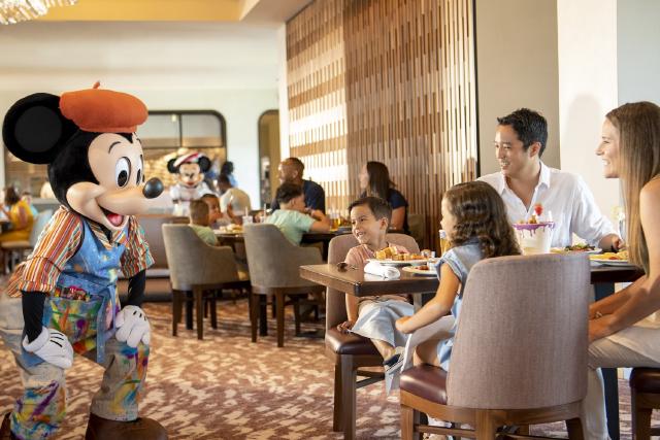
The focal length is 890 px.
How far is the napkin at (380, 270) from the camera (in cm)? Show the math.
Edge pixels: (364, 265), (400, 275)
True span ≈ 12.2 cm
Apparent span = √((400 − 364)² + (275 − 265)²) = 37 px
Depth = focal length × true span / apparent span = 890 × 12.2 / 37 = 293.5 cm
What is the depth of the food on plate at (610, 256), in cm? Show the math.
Edge pixels: (589, 255), (628, 255)
True span ≈ 13.7 cm
Apparent span = 628 − 589 = 39 px
Depth = focal length × true span / apparent span = 890 × 13.7 / 39 = 312.6 cm
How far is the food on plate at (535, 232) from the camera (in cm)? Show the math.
Edge pixels: (536, 203), (536, 254)
True span ≈ 16.7 cm
Apparent span = 254 − 203 = 51 px
Depth = focal length × true span / apparent span = 890 × 16.7 / 51 = 291.4 cm
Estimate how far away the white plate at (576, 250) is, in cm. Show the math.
Edge pixels: (550, 249), (600, 250)
True span ≈ 18.5 cm
Apparent span = √((600 − 550)² + (250 − 249)²) = 50 px
Depth = focal length × true span / apparent span = 890 × 18.5 / 50 = 329.3 cm
